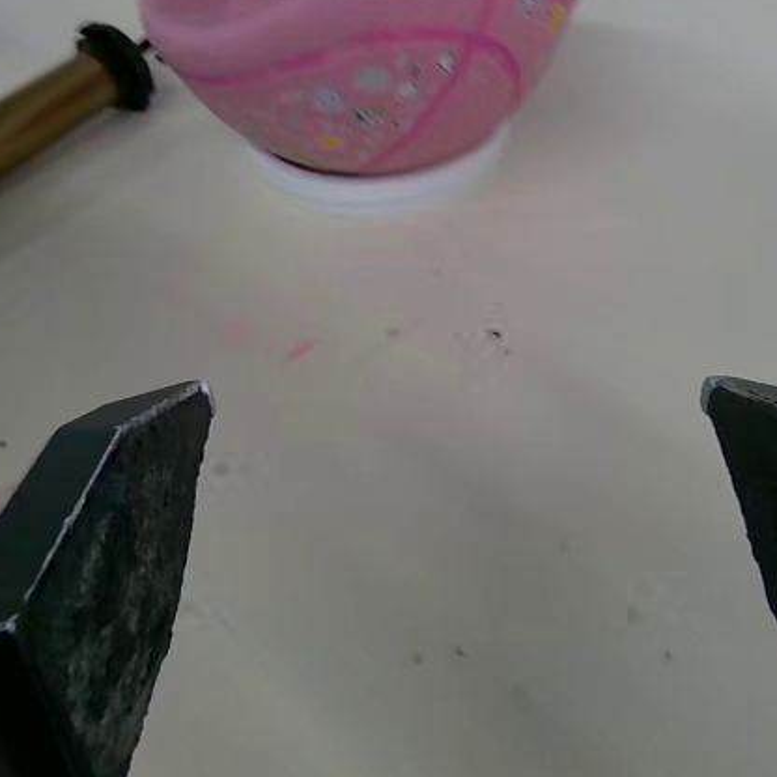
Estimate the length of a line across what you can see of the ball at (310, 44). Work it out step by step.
Physical size ≈ 14.4 cm
Edge pixels: (154, 44), (555, 44)
Size in pixels = 555 − 154 = 401 px
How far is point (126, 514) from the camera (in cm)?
7.2
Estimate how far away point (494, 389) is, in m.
0.228
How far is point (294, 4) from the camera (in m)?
0.221
